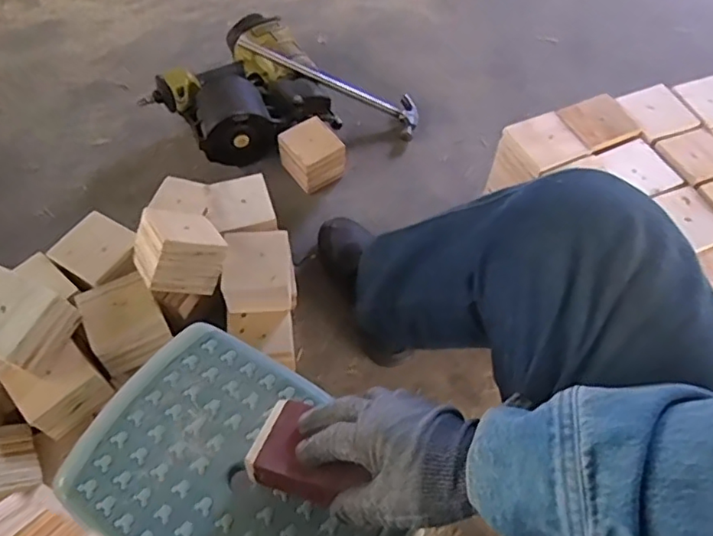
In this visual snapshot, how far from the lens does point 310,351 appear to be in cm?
91.8

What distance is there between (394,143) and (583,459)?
0.850 m

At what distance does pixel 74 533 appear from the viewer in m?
0.401

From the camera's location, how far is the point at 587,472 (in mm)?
355

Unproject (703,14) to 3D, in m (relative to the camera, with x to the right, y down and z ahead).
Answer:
(0.824, -0.602, 1.368)

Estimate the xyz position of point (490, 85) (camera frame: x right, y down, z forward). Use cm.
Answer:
(28.1, -38.2, 120.5)

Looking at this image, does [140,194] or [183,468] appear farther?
[140,194]

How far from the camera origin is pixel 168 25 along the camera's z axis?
1.291 meters

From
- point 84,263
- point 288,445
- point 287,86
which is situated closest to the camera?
point 288,445

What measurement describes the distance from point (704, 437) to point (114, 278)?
28.37 inches

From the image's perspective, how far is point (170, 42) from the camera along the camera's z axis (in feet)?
4.191

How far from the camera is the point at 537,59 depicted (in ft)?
4.127

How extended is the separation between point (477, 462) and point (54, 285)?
66.8cm

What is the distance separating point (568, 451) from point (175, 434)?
14.19 inches

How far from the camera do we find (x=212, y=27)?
129.7 cm

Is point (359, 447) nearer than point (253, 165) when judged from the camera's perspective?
Yes

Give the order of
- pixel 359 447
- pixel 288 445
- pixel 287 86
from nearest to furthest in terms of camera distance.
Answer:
pixel 359 447 → pixel 288 445 → pixel 287 86

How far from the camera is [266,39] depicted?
1.141 metres

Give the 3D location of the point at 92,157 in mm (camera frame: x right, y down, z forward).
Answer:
(-517, -217, 1131)

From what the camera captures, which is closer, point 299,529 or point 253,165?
point 299,529

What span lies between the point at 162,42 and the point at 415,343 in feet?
3.055

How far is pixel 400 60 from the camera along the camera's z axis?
127.8cm

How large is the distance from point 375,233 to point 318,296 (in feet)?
0.521
